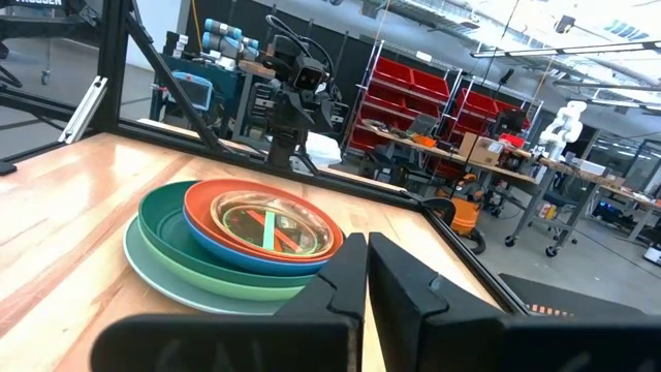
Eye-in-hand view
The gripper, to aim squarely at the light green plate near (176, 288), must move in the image down.
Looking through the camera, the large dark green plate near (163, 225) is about 37.9 centimetres away.
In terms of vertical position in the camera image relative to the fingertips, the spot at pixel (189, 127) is further up.
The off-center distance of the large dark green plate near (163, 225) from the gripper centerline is 20.3 centimetres left.
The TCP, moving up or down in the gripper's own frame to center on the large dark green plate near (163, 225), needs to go 11.7 centimetres down.
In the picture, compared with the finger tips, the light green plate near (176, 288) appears lower.
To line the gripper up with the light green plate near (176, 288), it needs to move 15.4 centimetres left.
